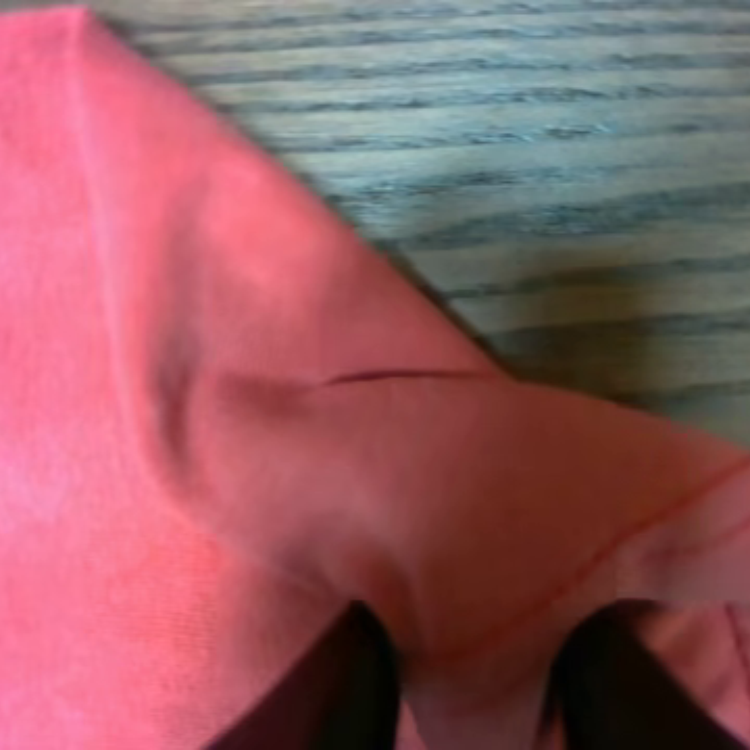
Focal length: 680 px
Is the red cloth at 176,440 positioned less than 10 centimeters from the arm's fingertips?
A: No B: Yes
B
